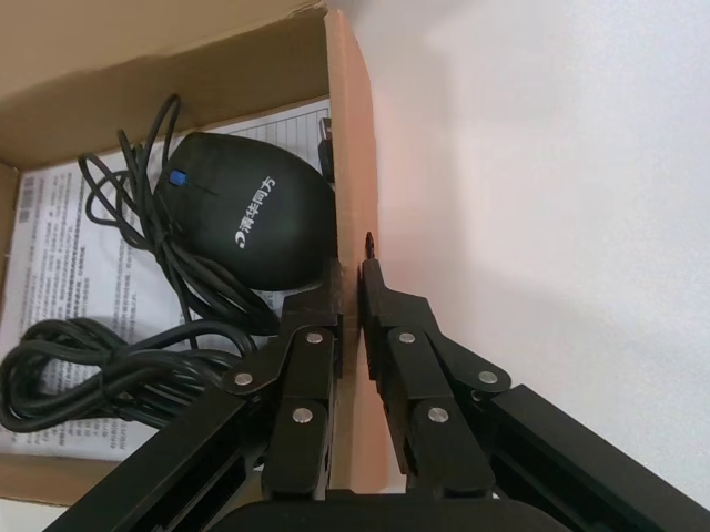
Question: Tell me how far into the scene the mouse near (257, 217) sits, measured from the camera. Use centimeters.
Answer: Roughly 18.0 centimeters from the viewpoint.

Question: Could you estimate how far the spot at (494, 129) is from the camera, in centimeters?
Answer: Depth: 18.8 centimeters.

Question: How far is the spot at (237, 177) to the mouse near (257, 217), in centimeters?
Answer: approx 1.8 centimeters

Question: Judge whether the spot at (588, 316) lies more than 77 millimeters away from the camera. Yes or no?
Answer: yes

